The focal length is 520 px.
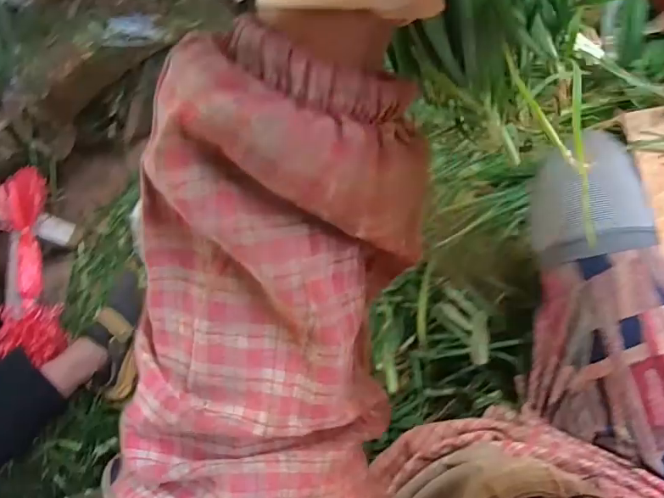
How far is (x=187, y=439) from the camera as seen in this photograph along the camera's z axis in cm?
16.7

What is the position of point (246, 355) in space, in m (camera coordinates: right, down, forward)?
(-0.027, 0.032, 0.158)

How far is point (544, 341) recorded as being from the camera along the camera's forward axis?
0.412 meters

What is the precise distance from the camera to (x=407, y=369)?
1.883 ft

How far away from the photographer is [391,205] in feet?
0.469

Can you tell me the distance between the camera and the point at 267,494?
6.20 inches

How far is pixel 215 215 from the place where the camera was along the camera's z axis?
13.4cm

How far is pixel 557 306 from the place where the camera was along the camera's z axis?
1.278ft

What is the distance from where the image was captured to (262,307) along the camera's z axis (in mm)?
156

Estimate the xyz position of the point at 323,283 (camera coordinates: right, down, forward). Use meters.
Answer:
(-0.002, 0.010, 0.151)

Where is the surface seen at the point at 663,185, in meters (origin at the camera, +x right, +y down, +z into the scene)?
(0.342, -0.073, 0.464)

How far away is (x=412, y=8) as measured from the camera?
0.119 meters
